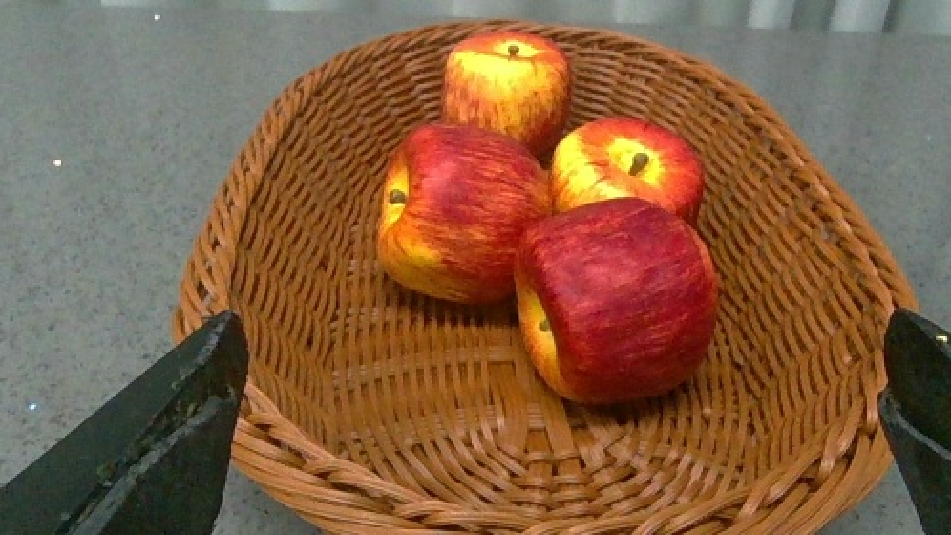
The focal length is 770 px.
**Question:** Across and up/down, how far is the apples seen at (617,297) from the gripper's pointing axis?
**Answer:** Right 0.032 m; down 0.084 m.

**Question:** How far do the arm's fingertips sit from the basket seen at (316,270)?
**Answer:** 0.232 m.

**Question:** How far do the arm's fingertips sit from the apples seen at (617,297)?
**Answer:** 0.139 m.

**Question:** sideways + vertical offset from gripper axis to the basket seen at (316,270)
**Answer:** Left 0.079 m; down 0.128 m.

